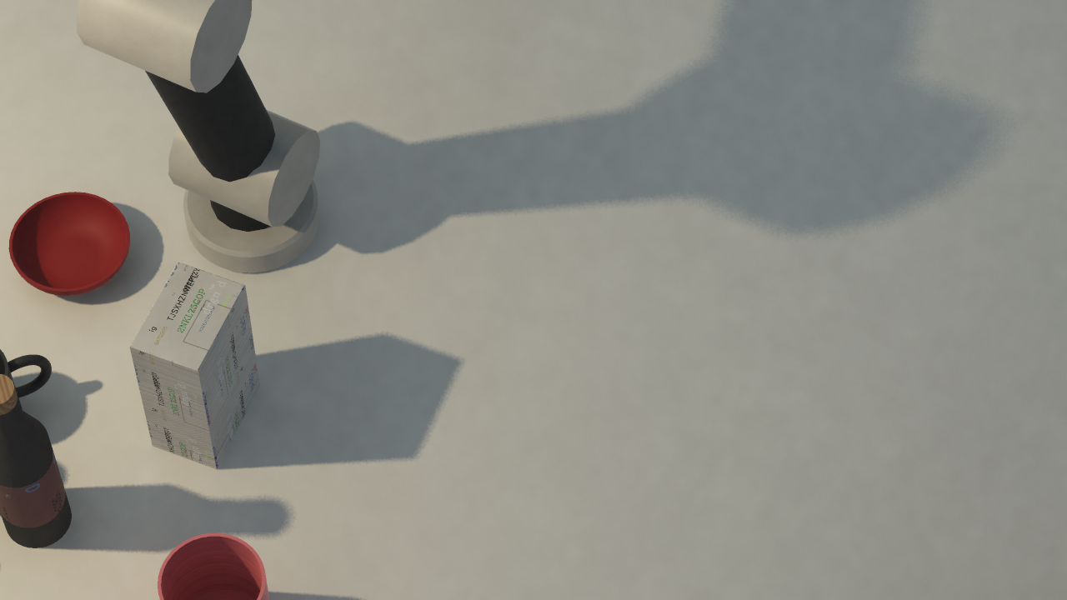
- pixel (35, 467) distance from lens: 205 cm
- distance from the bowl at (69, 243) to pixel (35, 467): 35 cm
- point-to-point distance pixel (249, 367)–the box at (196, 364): 14 cm
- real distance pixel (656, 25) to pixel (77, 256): 64 cm
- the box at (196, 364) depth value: 206 cm
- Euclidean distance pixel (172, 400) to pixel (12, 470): 16 cm
